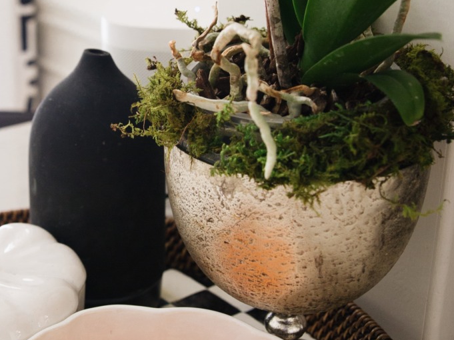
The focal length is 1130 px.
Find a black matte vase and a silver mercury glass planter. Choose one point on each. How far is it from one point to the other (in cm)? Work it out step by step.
Black matte vase: at (98, 182), depth ≈ 83.8 cm
Silver mercury glass planter: at (291, 242), depth ≈ 69.3 cm
Gap in the image plane ≈ 11.7 cm
Depth gap = 83.8 − 69.3 = 14.5 cm
Total distance = √(gap in the image plane² + depth gap²) = √(11.7² + 14.5²) = 18.6 cm
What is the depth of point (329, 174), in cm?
67.2
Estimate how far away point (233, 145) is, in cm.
69.2
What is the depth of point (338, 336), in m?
0.818
